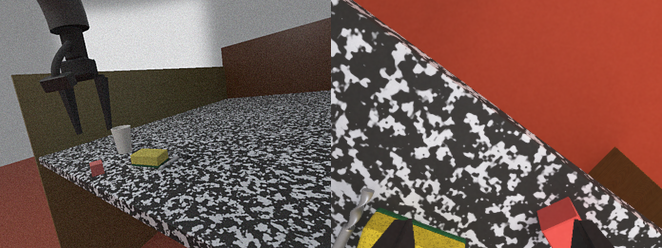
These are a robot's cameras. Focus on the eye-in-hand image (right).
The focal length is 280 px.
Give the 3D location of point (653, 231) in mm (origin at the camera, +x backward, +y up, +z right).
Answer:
(-277, -108, 157)

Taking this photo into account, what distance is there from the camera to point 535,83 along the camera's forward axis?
1025 mm

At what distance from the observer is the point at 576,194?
0.265 metres

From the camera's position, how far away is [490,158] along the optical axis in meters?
0.255

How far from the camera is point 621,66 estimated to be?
1007 mm

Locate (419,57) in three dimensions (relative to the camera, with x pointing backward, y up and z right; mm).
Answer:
(-231, 54, -64)

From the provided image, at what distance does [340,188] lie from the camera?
26.4 centimetres

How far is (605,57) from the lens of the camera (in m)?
0.999

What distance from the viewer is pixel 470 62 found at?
1.004m

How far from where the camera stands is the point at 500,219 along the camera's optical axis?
0.273 meters

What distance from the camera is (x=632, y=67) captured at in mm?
1009
